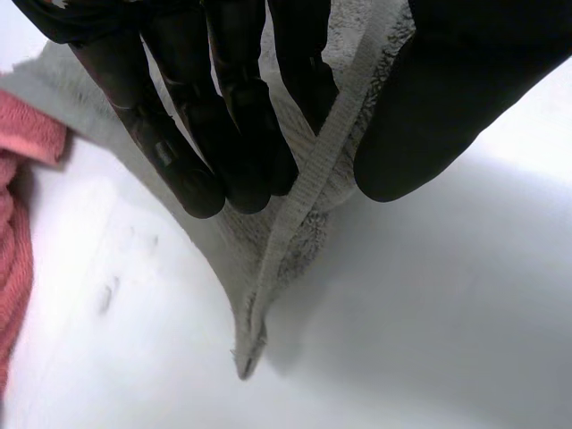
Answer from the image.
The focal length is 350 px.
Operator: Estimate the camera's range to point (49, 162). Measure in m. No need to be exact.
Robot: In camera coordinates, point (49, 162) has a depth of 0.26 metres.
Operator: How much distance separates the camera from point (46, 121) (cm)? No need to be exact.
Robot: From where the picture was taken, point (46, 121) is about 26 centimetres away.
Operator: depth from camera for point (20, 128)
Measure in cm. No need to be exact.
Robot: Point (20, 128) appears at a camera distance of 25 centimetres.
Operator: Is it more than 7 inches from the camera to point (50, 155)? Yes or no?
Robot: Yes
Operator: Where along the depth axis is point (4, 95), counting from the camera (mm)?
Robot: The estimated depth of point (4, 95) from the camera is 253 millimetres.
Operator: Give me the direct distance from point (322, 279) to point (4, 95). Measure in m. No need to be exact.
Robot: Measured point to point, point (322, 279) and point (4, 95) are 0.26 metres apart.
